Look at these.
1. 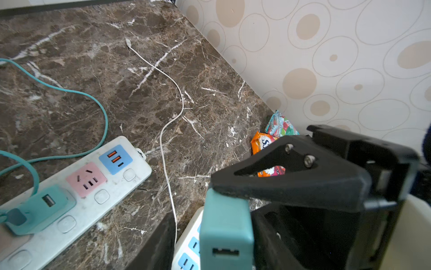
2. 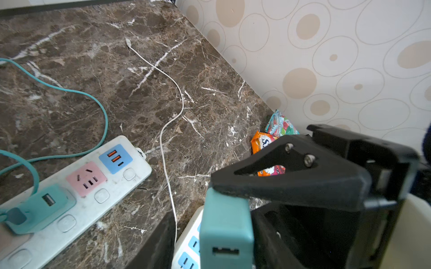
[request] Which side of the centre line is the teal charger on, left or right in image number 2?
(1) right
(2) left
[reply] (2) left
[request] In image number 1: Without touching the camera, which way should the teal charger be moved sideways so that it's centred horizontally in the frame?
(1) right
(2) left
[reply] (1) right
